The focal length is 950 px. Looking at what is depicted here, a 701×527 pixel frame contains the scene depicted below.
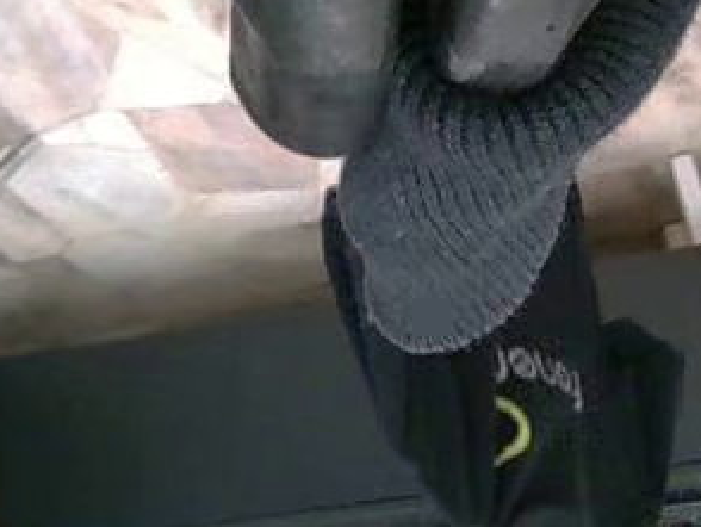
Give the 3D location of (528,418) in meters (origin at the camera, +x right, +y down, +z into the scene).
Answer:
(0.161, 0.139, 0.868)

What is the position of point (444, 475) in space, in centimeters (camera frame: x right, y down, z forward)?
(8.2, 18.4, 84.3)

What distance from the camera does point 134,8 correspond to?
120.2 cm

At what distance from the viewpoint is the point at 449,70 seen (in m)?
0.075

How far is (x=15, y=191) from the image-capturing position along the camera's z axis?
156.5cm

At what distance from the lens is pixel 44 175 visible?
152.8cm

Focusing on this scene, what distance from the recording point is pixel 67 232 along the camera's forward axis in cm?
169.4

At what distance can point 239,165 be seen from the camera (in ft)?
5.053

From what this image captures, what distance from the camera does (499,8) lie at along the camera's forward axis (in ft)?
0.219

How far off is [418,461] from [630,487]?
0.650ft

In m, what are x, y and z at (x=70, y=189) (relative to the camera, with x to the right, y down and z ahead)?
(-0.462, -0.124, 1.568)

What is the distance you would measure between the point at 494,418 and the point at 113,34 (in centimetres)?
73.2

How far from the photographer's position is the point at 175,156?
1.501 m

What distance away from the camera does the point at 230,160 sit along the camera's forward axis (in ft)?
4.999
